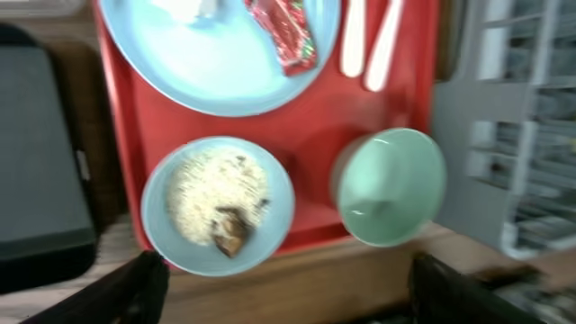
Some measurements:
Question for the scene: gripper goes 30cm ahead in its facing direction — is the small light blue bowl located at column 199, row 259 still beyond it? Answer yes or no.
no
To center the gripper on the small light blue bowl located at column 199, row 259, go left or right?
left
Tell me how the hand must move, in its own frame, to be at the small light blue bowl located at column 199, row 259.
7.6cm to the left; 11.3cm down; 11.7cm forward
